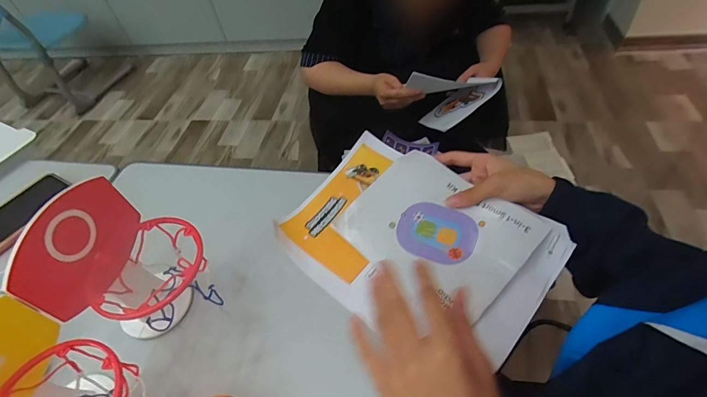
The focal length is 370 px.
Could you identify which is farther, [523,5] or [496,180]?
[523,5]

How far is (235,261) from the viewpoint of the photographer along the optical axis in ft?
1.484

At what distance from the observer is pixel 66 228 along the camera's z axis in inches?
12.85

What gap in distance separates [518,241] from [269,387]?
0.296m

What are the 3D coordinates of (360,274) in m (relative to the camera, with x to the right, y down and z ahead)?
(0.008, 0.085, 0.422)

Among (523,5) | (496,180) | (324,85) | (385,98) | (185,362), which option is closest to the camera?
(185,362)

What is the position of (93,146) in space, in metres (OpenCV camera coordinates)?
(-1.205, -0.241, 1.728)

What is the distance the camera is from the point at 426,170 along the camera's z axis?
0.489m

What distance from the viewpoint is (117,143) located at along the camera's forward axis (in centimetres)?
170.5

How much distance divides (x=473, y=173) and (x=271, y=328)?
0.991 ft

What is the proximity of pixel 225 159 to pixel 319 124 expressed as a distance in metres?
0.438

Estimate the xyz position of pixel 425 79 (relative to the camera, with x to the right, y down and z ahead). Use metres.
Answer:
(0.158, -0.263, 0.824)

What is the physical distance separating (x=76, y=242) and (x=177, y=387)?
16.9 cm

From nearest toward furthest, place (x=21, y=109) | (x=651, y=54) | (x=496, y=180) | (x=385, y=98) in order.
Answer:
(x=496, y=180), (x=385, y=98), (x=651, y=54), (x=21, y=109)

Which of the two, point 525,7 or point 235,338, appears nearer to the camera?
point 235,338

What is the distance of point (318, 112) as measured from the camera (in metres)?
1.191

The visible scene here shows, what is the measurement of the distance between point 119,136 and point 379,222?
67.08 inches

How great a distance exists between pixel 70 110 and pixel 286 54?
1.099 metres

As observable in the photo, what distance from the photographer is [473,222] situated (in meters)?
0.436

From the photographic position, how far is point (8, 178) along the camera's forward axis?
0.593 meters

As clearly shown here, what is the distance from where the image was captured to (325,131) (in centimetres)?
122.9

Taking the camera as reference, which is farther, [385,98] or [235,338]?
[385,98]

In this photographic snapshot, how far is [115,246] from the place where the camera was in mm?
362
